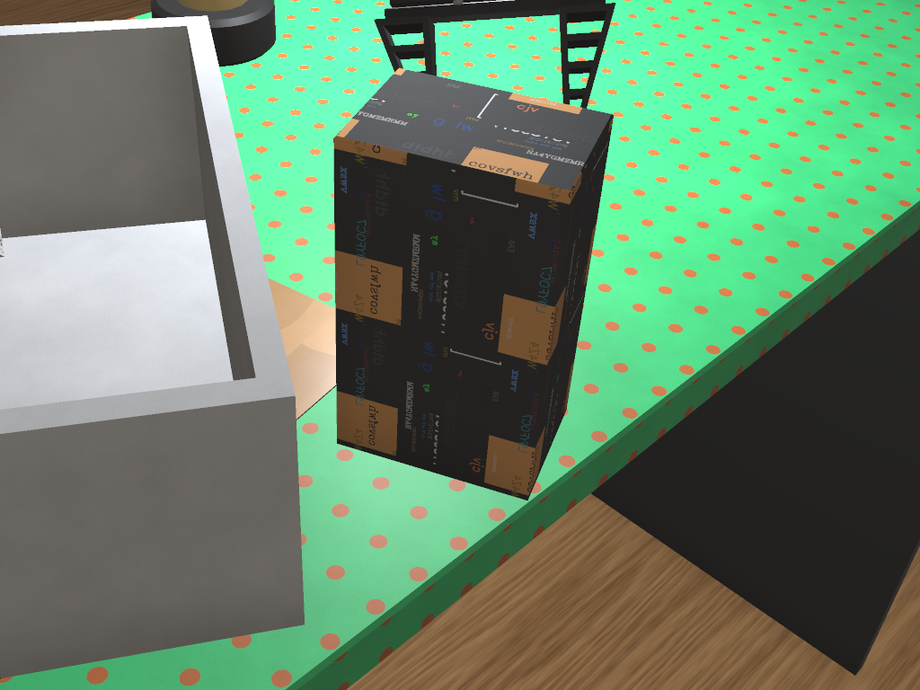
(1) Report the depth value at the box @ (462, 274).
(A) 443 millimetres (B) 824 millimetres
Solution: (A) 443 millimetres
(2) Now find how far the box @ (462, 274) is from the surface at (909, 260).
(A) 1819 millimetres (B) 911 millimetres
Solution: (B) 911 millimetres
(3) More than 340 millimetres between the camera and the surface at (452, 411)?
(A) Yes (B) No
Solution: (A) Yes
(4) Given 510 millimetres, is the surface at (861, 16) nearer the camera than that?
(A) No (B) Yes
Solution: (A) No
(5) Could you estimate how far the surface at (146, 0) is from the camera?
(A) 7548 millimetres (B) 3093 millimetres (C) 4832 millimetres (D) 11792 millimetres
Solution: (B) 3093 millimetres
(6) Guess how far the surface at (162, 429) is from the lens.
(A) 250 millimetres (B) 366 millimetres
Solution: (B) 366 millimetres
